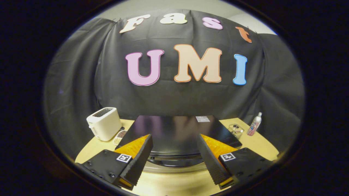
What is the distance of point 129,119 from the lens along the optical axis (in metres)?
0.692

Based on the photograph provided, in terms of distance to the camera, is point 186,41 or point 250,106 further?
point 250,106

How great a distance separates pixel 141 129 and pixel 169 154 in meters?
0.133

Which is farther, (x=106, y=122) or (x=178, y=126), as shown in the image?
(x=106, y=122)

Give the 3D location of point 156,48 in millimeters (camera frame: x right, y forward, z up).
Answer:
(-142, 508, 429)

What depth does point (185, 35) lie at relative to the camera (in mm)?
469

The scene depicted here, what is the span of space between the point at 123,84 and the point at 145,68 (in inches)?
9.09

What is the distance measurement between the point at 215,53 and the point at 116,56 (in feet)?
2.527

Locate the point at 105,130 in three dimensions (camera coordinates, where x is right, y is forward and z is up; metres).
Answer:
(-0.377, 0.333, -0.173)

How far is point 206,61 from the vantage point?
532 millimetres

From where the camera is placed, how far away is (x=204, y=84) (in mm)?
600

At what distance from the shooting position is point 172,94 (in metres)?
0.621

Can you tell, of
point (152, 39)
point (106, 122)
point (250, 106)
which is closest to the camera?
point (106, 122)

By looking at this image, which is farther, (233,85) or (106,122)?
(233,85)

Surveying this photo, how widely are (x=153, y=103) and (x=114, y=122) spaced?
12.82 inches

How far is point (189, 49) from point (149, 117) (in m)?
0.532

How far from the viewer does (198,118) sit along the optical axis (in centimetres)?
32.7

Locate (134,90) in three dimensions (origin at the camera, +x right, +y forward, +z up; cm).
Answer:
(-31.4, 61.2, 9.6)

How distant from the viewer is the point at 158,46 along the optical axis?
50.3cm

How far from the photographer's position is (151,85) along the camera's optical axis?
59.9 cm

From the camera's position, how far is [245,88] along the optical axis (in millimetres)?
616

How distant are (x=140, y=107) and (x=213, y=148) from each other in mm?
659

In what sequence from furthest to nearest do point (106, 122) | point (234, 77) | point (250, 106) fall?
1. point (250, 106)
2. point (234, 77)
3. point (106, 122)
